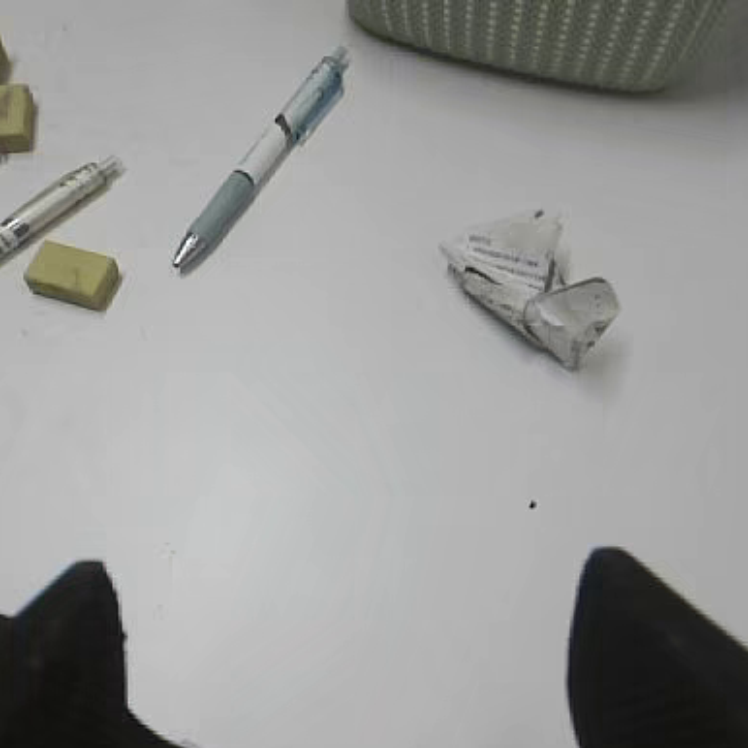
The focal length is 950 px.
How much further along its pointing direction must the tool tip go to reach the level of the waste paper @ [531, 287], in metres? ~0.27 metres.
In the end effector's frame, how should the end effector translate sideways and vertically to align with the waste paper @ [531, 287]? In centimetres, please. Right: 8 centimetres, then down: 3 centimetres.
